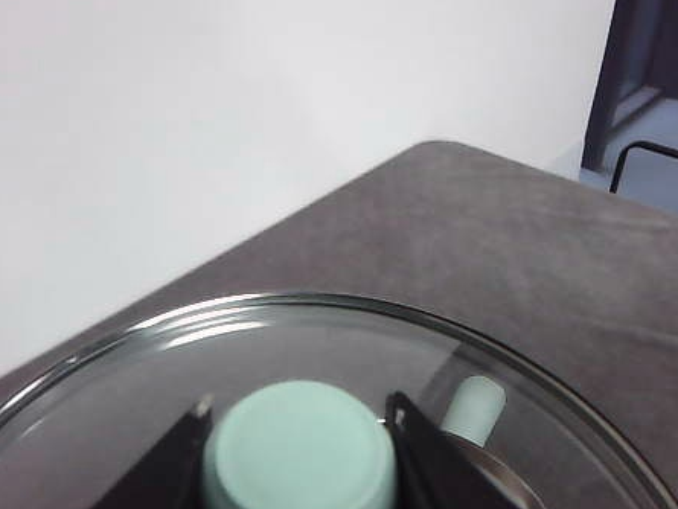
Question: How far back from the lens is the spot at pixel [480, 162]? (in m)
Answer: 0.972

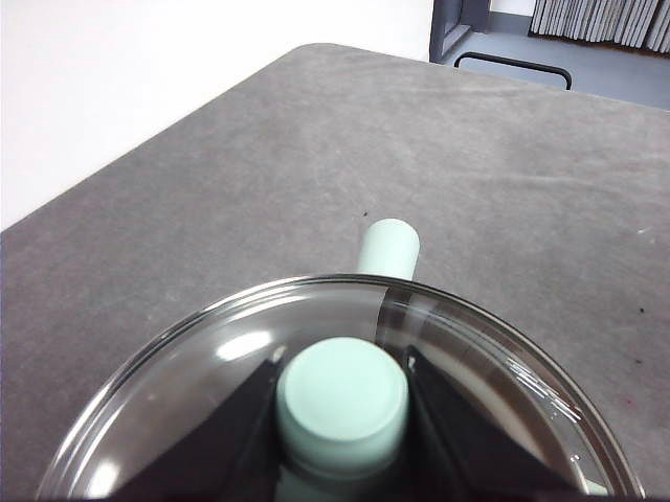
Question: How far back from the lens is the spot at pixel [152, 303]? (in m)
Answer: 0.383

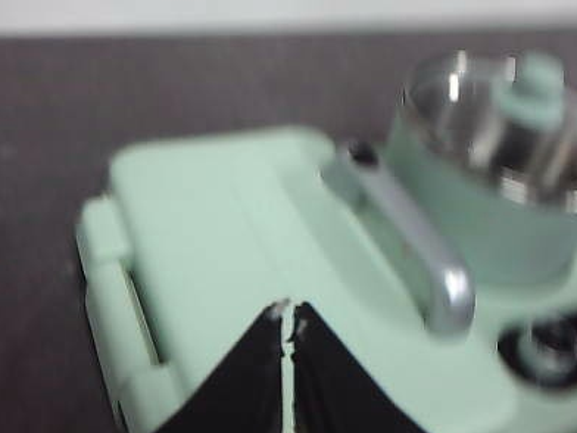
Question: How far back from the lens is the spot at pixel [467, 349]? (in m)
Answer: 0.364

